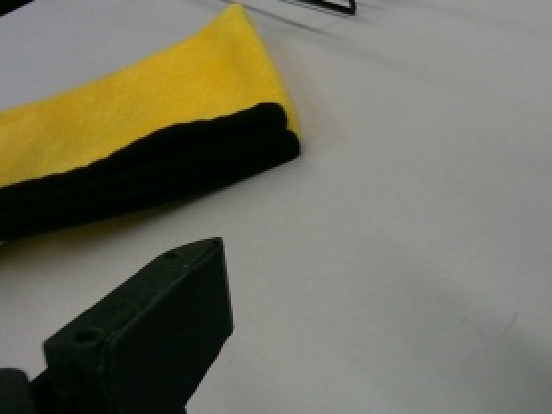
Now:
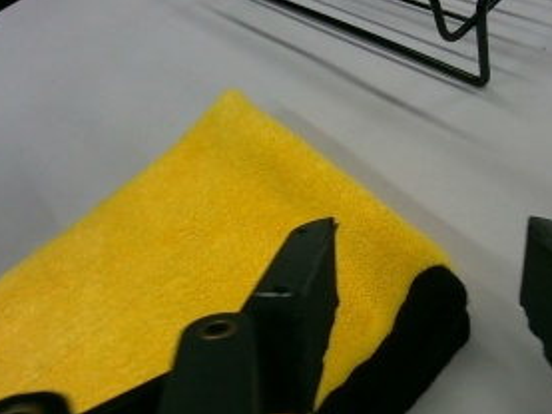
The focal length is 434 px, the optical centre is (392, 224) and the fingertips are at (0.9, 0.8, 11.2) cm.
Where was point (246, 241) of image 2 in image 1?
[206, 86]
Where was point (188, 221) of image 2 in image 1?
[185, 72]
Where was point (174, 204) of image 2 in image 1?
[182, 62]
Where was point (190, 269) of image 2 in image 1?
[173, 93]
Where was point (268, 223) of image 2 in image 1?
[220, 76]
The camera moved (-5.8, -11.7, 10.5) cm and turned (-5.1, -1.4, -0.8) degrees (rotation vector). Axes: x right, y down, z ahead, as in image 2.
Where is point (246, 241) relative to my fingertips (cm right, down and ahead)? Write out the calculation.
Match in image 1: (206, 86)
Lens distortion: small
Without the rotation = (206, 86) rotated by (5.1, 1.4, 0.8) degrees = (215, 41)
Disparity in y = 41 - 241 = -200 px
Pixels from centre = 41 - 224 = -183 px
Depth = (focal length × move down - pixels from centre × move ahead) / disparity = (434 × (-11.7) - (-183) × 10.5) / (-200) = (-5077.8 - (-1921.5)) / (-200) = -3156.3 / (-200) = 15.8 cm
Right of the camera = (x - centre x) × depth / focal length = (246 - 392) × 15.8 / 434 = -5.3 cm
Down from the camera = (y - centre y) × depth / focal length = (241 - 224) × 15.8 / 434 = 0.6 cm
Offset = (right, down, depth) - fingertips = (-5.3, 0.6, 15.8) - (0.9, 0.8, 11.2) = (-6.2, -0.2, 4.6) cm
Between the fingers? no
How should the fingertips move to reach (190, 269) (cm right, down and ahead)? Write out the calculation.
Match in image 1: (173, 93)
Lens distortion: small
Without the rotation = (173, 93) rotated by (5.1, 1.4, 0.8) degrees = (182, 48)
Disparity in y = 48 - 269 = -221 px
Pixels from centre = 48 - 224 = -176 px
Depth = (focal length × move down - pixels from centre × move ahead) / disparity = (434 × (-11.7) - (-176) × 10.5) / (-221) = (-5077.8 - (-1848)) / (-221) = -3229.8 / (-221) = 14.6 cm
Right of the camera = (x - centre x) × depth / focal length = (190 - 392) × 14.6 / 434 = -6.8 cm
Down from the camera = (y - centre y) × depth / focal length = (269 - 224) × 14.6 / 434 = 1.5 cm
Offset = (right, down, depth) - fingertips = (-6.8, 1.5, 14.6) - (0.9, 0.8, 11.2) = (-7.7, 0.7, 3.4) cm
Between the fingers? no
